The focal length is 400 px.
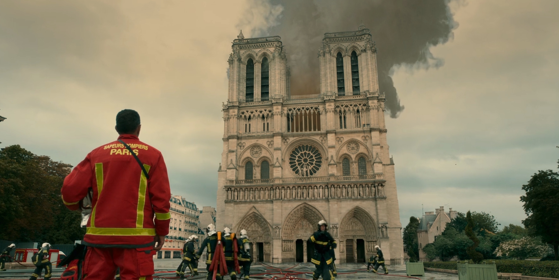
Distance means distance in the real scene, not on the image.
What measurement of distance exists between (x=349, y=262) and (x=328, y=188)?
7.06 meters

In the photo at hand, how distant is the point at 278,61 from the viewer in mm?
43393

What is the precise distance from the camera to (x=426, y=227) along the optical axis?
59.5 metres

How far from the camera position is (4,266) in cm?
1689

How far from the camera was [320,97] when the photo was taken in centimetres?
4254

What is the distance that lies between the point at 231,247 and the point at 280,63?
34.4m

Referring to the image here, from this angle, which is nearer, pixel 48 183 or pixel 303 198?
pixel 48 183

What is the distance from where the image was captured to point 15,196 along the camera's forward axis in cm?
2241

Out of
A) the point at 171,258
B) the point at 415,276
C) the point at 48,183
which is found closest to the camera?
the point at 415,276

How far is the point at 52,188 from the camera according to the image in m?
28.0

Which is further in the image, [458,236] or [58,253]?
[458,236]

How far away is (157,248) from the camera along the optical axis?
3817mm

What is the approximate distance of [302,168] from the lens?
1608 inches

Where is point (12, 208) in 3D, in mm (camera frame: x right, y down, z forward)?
(-15109, 3893, 22346)

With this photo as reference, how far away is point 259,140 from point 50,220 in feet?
67.1

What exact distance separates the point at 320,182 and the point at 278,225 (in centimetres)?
575

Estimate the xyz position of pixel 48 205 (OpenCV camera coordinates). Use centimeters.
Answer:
(-1572, 443, 2695)

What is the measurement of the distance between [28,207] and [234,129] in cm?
2072

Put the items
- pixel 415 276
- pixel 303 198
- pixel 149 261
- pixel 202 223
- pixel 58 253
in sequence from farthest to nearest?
pixel 202 223
pixel 303 198
pixel 58 253
pixel 415 276
pixel 149 261

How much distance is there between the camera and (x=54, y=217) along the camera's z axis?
30549 mm

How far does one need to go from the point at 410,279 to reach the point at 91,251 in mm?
14041

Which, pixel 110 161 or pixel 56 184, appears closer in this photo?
pixel 110 161

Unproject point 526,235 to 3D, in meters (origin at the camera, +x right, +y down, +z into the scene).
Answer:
(34.73, 13.32, 57.02)
